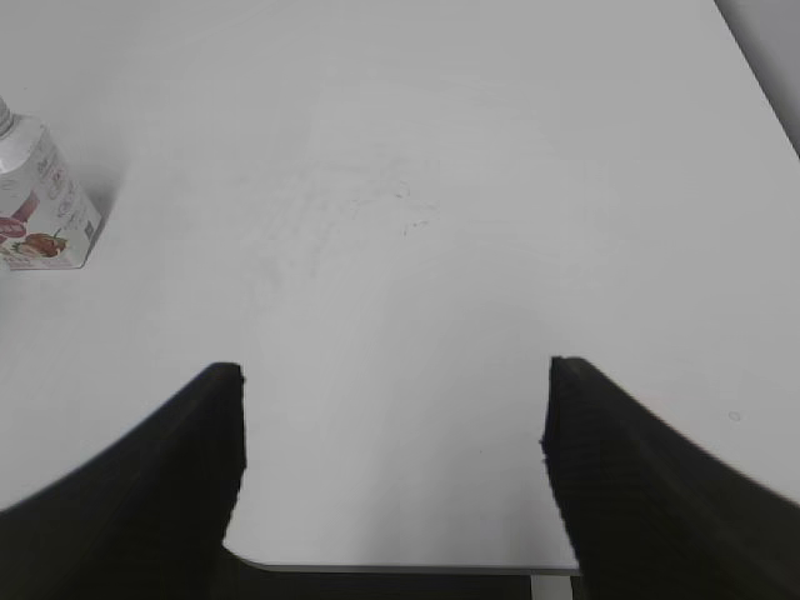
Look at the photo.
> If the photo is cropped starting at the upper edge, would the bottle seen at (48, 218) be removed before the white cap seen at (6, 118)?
No.
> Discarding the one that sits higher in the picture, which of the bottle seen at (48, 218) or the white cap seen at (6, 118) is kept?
The bottle.
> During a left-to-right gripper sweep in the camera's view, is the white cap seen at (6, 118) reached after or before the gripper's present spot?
Before.
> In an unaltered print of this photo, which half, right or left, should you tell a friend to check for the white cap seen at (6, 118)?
Left.
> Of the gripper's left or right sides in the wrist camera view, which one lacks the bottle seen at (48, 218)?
Right.
